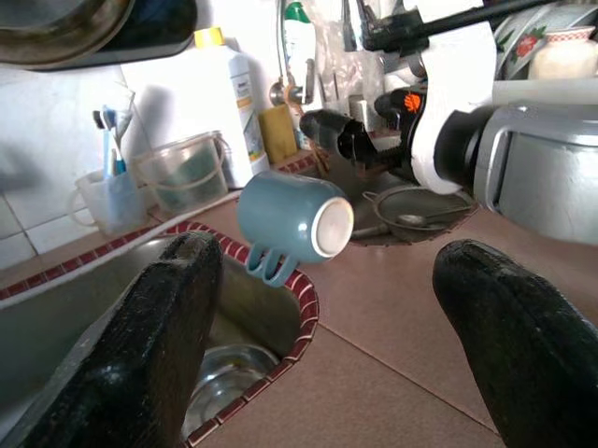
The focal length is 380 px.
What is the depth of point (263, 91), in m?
0.674
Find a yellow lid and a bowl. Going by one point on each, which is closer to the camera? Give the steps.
Yellow lid: pixel (210, 36), depth ≈ 51.8 cm
Bowl: pixel (565, 16), depth ≈ 61.6 cm
Depths: 51.8 < 61.6
Answer: yellow lid
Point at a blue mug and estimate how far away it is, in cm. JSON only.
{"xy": [297, 218], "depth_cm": 32.7}
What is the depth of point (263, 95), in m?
0.676
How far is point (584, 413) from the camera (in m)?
0.056
